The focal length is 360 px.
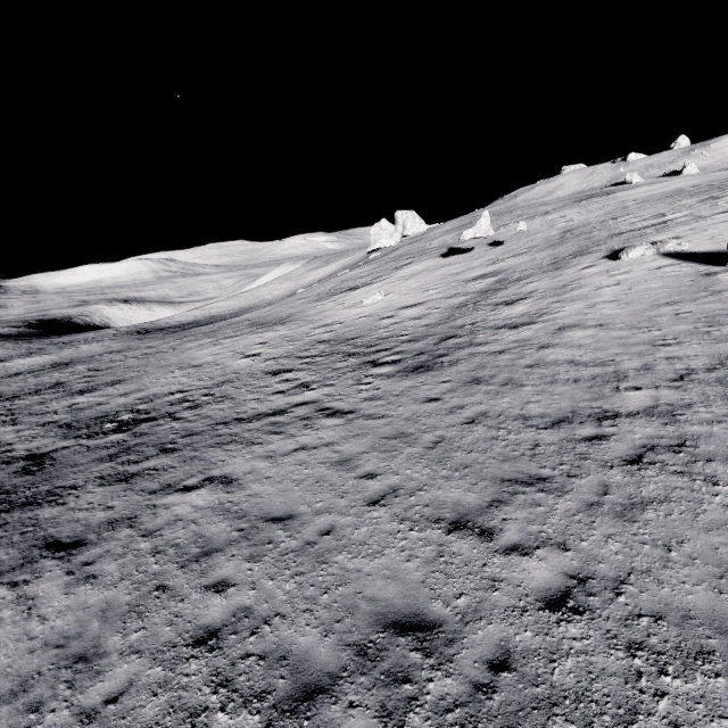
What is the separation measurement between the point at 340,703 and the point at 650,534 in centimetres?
568

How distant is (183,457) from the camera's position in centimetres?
1300

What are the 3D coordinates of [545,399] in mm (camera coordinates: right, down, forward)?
(5553, 1097, 11141)

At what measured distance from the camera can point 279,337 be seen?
2870 centimetres

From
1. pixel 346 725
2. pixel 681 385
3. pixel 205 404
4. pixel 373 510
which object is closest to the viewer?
pixel 346 725

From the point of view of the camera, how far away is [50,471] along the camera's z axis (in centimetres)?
1416

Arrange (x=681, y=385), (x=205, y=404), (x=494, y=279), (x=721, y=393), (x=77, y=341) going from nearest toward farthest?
1. (x=721, y=393)
2. (x=681, y=385)
3. (x=205, y=404)
4. (x=494, y=279)
5. (x=77, y=341)

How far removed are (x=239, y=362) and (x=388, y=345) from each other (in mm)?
10808

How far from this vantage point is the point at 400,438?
11.1m

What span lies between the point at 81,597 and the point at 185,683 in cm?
387

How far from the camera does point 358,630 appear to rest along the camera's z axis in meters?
5.82

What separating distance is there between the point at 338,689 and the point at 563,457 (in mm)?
6627

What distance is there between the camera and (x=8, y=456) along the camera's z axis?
54.3 feet

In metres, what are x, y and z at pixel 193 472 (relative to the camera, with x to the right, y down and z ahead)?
(-5.53, 3.53, 11.84)

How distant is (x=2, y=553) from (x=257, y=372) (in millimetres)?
12876

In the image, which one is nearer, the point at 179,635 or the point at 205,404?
the point at 179,635

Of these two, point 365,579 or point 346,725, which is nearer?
point 346,725

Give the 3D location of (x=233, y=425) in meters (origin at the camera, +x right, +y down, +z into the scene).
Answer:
(-5.29, 2.52, 14.77)

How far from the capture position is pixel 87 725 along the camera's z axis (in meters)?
5.32

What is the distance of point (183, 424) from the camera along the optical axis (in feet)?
52.7

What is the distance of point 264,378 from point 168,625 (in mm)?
14018

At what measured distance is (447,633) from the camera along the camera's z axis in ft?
18.1

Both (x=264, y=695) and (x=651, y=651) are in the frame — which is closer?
(x=651, y=651)
